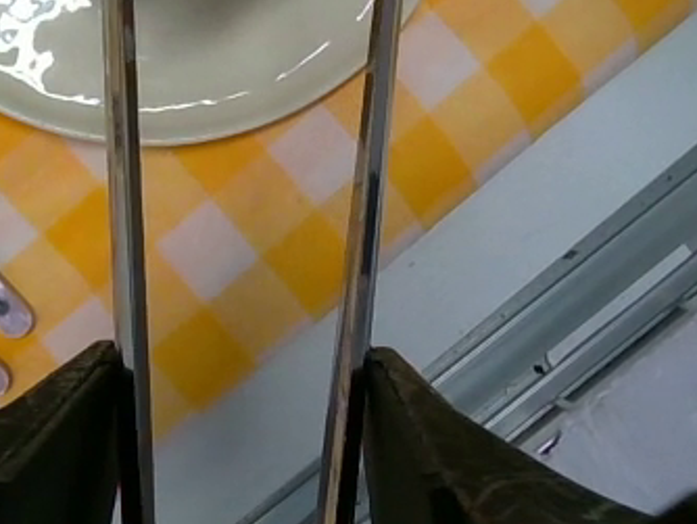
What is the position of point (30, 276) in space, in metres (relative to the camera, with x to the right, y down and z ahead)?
(-0.105, 0.005, 0.261)

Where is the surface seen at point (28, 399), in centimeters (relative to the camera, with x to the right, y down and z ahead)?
(-4.4, 1.9, 10.9)

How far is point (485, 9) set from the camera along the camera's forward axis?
0.948 feet

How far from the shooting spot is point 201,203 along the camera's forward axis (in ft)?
0.886

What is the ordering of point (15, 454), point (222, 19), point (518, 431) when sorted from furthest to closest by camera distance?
1. point (518, 431)
2. point (222, 19)
3. point (15, 454)

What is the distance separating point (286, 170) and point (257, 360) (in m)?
0.066

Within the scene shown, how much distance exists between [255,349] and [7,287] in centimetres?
8.5

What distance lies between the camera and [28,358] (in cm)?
26.6

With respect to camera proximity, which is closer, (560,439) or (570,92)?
(570,92)

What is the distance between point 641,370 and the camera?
1.101 feet

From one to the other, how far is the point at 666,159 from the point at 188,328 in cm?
19.3

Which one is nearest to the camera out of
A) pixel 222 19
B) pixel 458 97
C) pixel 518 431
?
pixel 222 19

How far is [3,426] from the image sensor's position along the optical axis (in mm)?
98

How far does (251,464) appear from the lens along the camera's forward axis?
30.1cm

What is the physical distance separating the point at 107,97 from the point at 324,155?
7.5 cm

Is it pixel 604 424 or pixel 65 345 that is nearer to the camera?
pixel 65 345

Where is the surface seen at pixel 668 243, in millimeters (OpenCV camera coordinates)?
(125, -7, 332)

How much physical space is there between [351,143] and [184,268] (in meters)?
0.071

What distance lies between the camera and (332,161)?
0.279 metres

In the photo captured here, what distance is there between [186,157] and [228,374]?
7.5 cm

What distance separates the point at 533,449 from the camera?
0.329 meters

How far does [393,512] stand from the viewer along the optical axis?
10.8cm

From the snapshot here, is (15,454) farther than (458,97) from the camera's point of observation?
No
